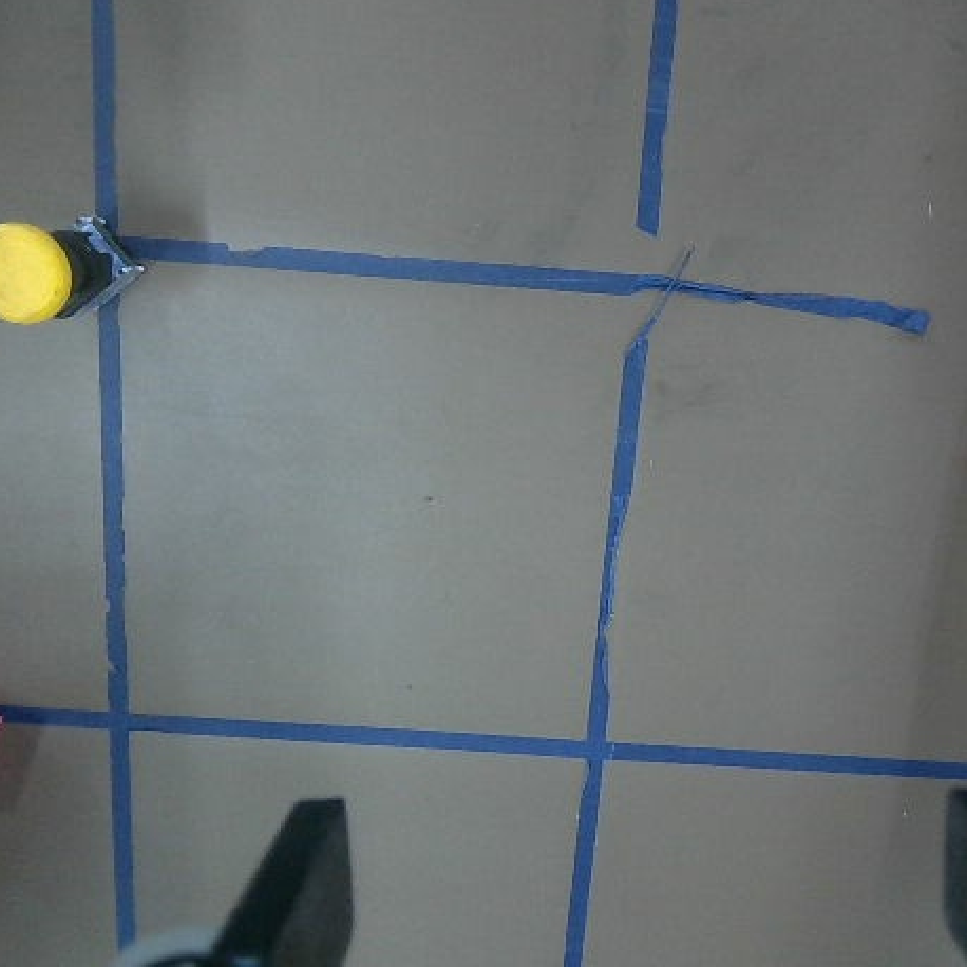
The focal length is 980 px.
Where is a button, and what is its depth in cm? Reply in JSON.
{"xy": [30, 271], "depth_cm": 37.1}
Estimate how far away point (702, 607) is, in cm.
48.6
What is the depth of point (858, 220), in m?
0.443
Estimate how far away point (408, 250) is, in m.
0.443
